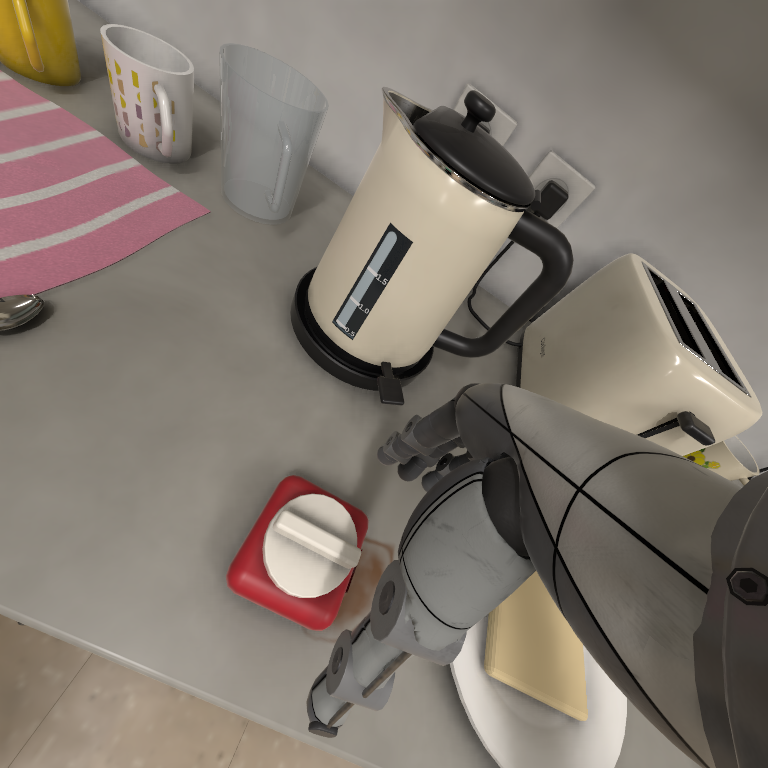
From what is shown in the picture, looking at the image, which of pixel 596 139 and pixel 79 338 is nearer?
pixel 79 338

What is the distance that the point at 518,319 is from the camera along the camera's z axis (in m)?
0.320

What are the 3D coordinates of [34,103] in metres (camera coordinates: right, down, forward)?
(-0.384, -0.308, 0.357)

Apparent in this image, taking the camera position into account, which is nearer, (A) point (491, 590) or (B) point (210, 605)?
(A) point (491, 590)

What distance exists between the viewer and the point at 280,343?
13.40 inches

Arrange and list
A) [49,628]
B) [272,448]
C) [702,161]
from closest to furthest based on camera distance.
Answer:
[49,628], [272,448], [702,161]

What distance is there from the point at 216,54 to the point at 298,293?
453 mm

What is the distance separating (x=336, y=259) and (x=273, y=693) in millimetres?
321

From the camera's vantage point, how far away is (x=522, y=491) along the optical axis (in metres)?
0.073

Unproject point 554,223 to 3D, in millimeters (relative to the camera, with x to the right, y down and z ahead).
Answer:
(261, -246, 498)

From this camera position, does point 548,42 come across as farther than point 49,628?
Yes

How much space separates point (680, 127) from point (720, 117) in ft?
0.118

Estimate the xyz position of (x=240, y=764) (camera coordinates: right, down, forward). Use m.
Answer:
(-0.334, 0.887, 0.758)

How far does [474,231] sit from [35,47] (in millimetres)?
493

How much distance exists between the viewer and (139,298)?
297 mm

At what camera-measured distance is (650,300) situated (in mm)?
354

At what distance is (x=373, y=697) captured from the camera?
0.107m

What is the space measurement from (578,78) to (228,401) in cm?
54.7

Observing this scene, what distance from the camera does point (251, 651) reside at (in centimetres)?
20.8

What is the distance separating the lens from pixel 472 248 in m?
0.249

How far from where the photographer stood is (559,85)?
40.3 cm

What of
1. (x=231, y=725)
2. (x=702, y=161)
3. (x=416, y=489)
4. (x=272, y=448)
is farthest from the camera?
(x=231, y=725)

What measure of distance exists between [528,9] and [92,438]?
61.0 cm
